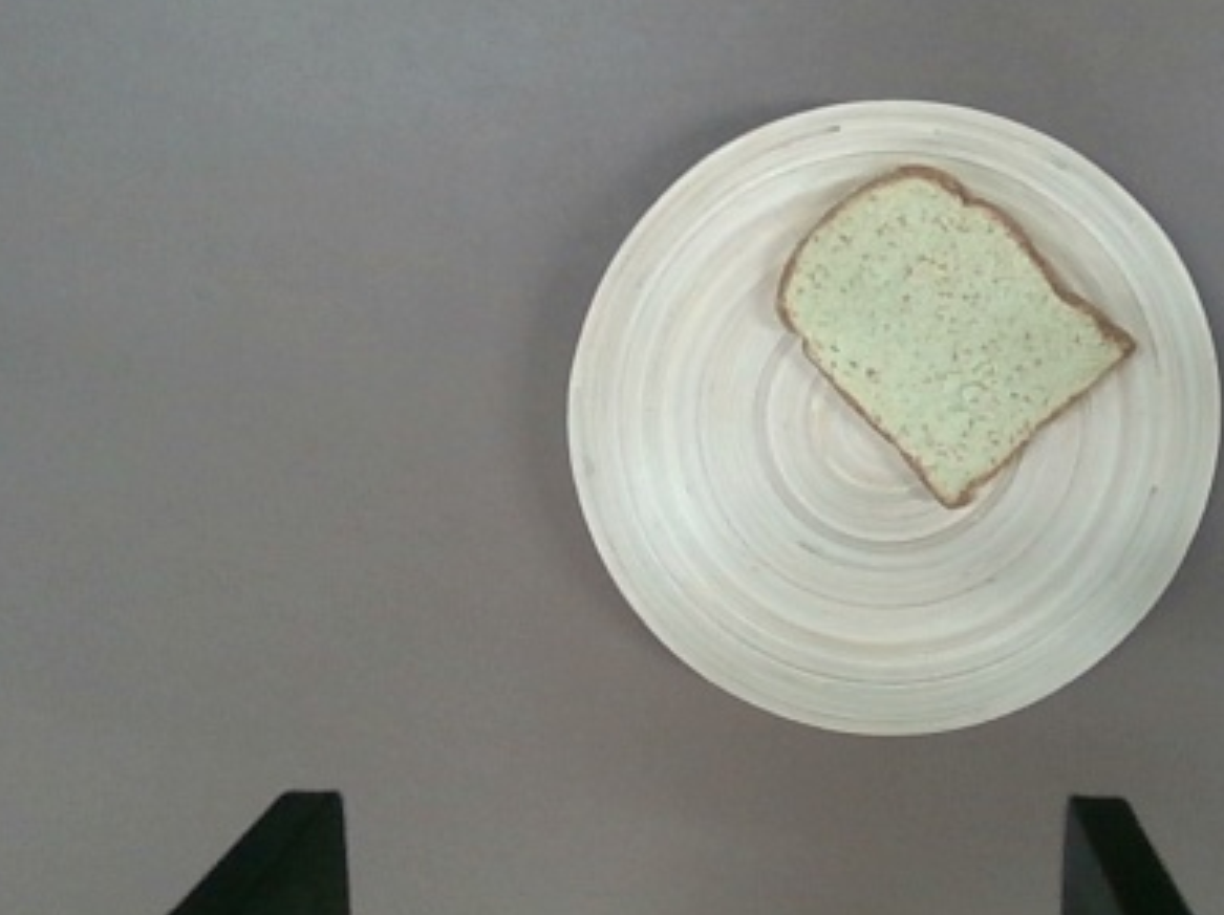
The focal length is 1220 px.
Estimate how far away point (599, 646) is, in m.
0.64
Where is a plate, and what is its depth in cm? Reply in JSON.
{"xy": [772, 583], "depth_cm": 60.2}
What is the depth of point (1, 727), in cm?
65.0
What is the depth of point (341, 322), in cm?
60.6
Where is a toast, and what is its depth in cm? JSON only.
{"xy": [954, 334], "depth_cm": 55.9}
